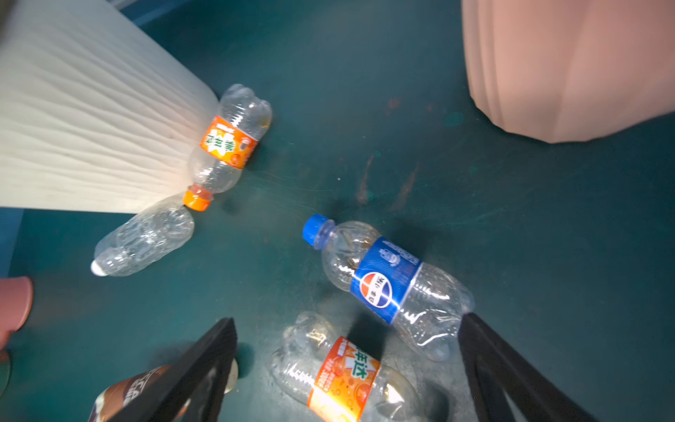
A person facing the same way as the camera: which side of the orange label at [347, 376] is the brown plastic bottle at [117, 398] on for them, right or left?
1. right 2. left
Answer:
2.
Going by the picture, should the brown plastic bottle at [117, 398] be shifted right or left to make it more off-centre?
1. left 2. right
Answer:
1.
